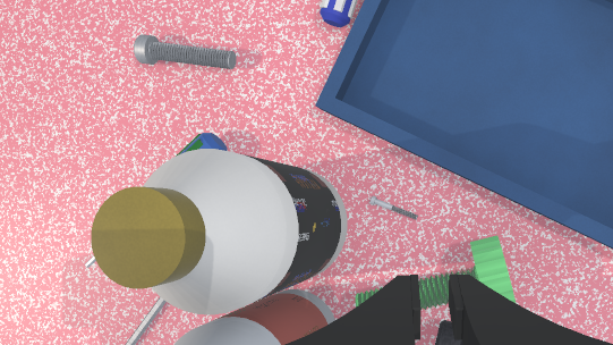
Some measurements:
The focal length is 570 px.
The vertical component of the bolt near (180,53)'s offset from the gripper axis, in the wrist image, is 4 cm up.
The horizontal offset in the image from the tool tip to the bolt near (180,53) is 13 cm left.
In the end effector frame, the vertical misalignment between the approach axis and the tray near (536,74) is 4 cm up.
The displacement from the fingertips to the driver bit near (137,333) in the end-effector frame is 15 cm left, 10 cm down and 13 cm forward.
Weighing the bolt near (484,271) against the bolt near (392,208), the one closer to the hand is the bolt near (484,271).
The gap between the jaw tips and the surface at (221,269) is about 7 cm.
